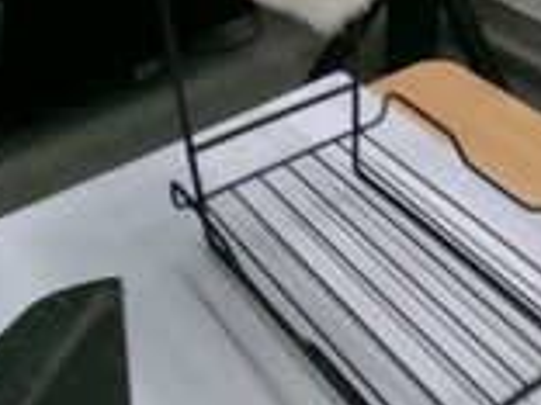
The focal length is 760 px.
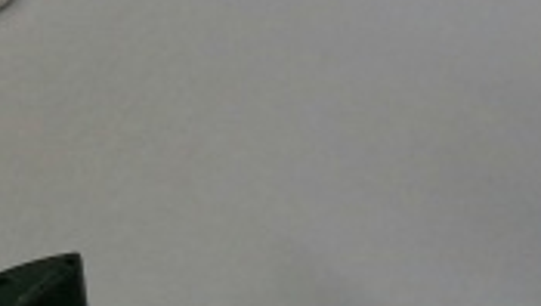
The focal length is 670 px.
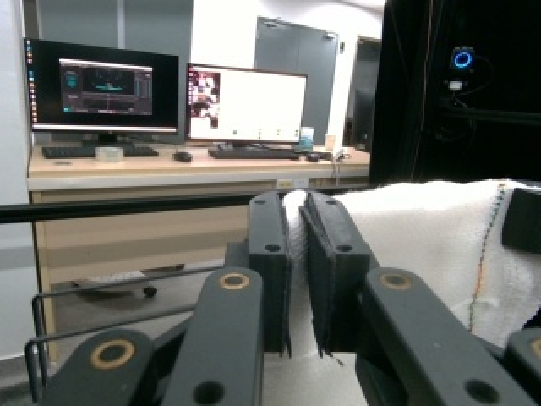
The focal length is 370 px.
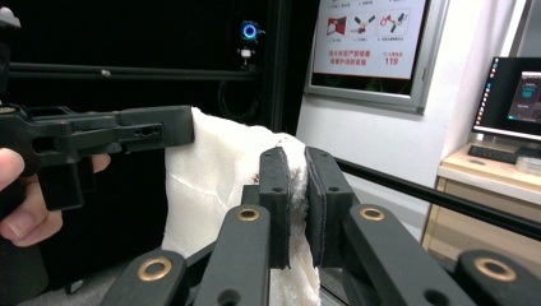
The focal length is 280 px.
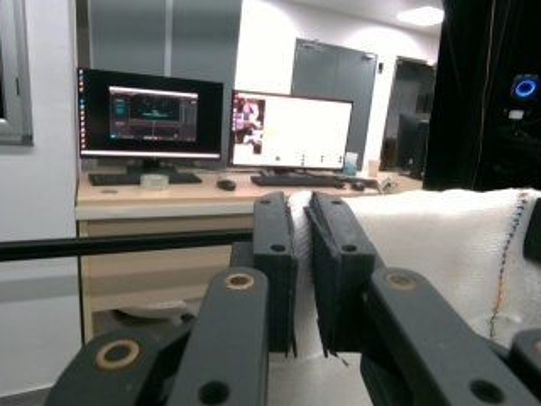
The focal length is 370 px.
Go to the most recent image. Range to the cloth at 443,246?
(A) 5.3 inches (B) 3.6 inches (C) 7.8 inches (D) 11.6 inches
A
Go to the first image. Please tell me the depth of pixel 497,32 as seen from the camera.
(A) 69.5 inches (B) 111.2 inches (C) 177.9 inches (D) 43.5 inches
A
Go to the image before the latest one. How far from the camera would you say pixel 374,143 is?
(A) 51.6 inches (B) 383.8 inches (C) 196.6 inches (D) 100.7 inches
A
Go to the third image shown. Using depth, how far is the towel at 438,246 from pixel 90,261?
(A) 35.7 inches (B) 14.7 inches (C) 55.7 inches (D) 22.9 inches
C
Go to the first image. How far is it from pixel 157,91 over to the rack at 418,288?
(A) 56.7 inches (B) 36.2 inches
A
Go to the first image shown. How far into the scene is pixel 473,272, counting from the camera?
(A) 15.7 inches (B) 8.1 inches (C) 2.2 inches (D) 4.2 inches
A
